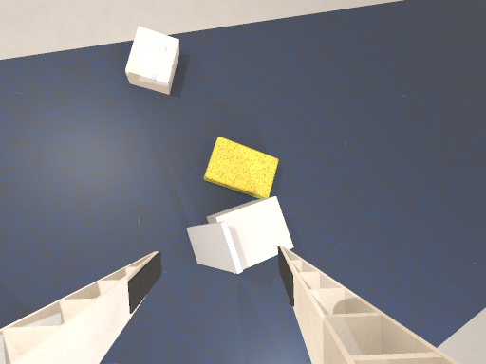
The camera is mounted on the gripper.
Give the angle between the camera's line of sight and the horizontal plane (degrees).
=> 73°
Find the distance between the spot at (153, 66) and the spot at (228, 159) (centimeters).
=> 15.9 cm
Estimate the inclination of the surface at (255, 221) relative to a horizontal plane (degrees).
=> 0°
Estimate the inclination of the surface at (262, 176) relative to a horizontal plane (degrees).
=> 0°
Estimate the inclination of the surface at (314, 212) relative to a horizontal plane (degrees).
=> 0°
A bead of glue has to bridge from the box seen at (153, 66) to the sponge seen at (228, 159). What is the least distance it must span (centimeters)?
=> 9.8 cm
